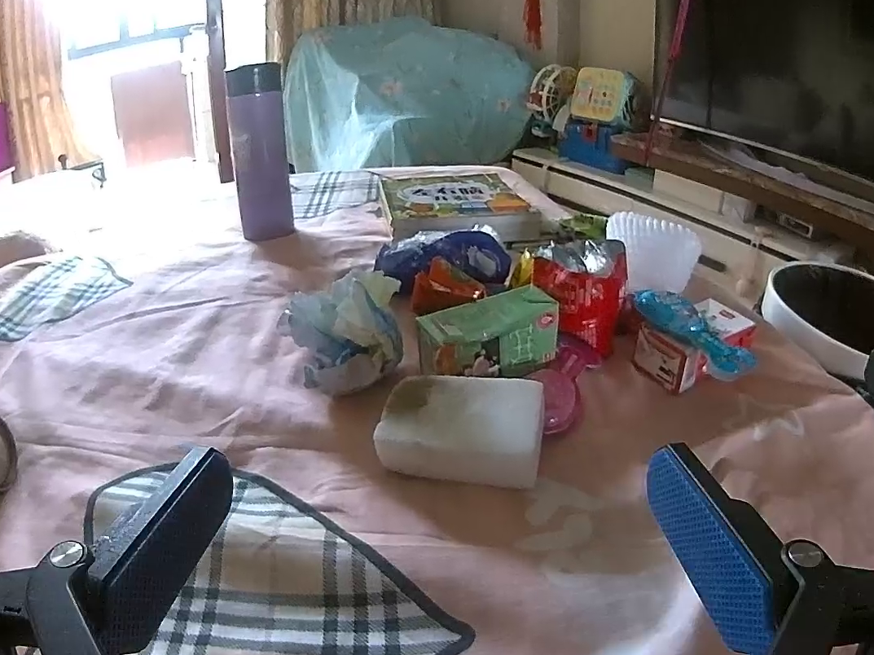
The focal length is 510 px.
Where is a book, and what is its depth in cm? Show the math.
Location: (417, 204)
Endpoints: (383, 207), (532, 207)
Size in the image = 532 - 383 = 149 px
Physical size: about 15.9 cm
Distance = focal length * physical size / size in the image = 510 * 15.9 / 149 = 54.4 cm
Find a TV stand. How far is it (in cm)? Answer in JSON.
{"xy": [684, 164], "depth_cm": 120.5}
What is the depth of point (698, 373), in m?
0.30
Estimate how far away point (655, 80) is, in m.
1.36
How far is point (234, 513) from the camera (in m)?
0.21
